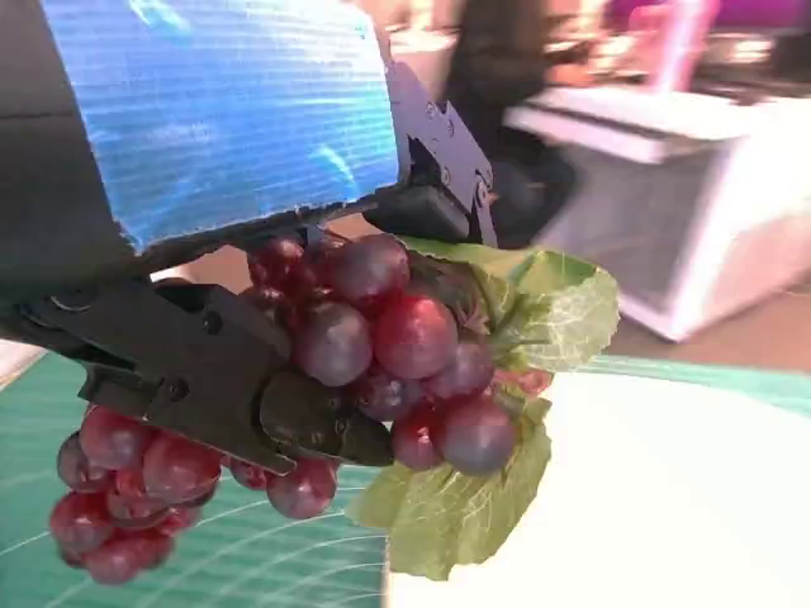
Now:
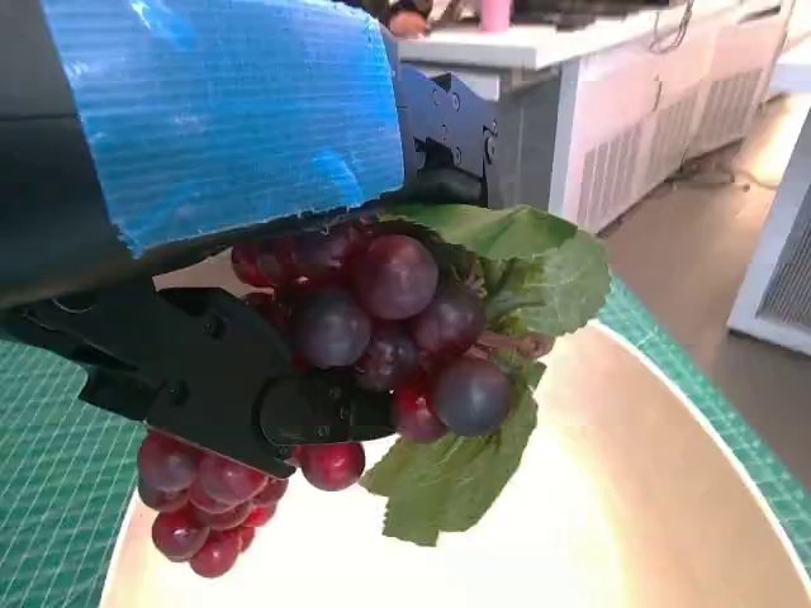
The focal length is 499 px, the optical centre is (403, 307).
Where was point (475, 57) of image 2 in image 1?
[633, 117]
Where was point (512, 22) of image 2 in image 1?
[675, 87]
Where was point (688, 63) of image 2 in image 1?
out of view
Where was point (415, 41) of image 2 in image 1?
[572, 92]
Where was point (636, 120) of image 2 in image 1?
[795, 209]
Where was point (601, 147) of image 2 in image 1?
[747, 228]
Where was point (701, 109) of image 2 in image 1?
out of view
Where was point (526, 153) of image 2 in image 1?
[664, 221]
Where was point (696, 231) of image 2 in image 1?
out of view
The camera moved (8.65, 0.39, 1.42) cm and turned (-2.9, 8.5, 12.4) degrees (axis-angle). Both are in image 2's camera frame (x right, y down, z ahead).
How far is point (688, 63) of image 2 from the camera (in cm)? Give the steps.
Same point in image 1: out of view, so can't triangulate
Depth by eye ~ 162.4 cm
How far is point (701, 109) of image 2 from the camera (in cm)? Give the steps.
Same point in image 1: out of view, so can't triangulate
Depth by eye ~ 183.6 cm
